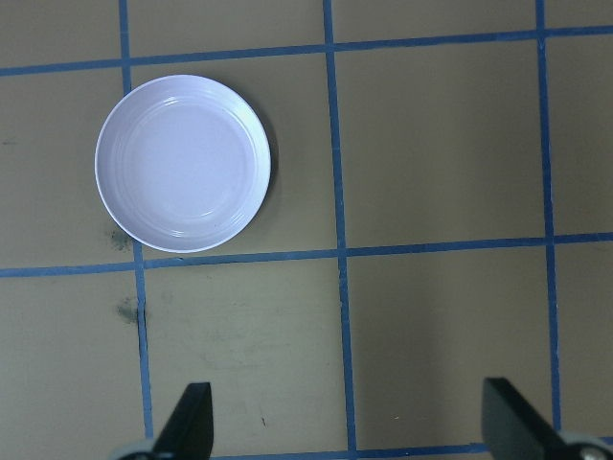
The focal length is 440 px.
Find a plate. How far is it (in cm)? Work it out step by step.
Position in the image: (184, 152)
Opposite edges: (182, 75), (182, 252)
Apparent size = 252 - 75 = 177 px
True size ≈ 20.0 cm
Distance from the camera = focal length × true size / apparent size = 440 × 20.0 / 177 = 49.7 cm
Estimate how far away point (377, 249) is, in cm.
51.7
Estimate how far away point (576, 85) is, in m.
0.509
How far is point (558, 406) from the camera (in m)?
0.515
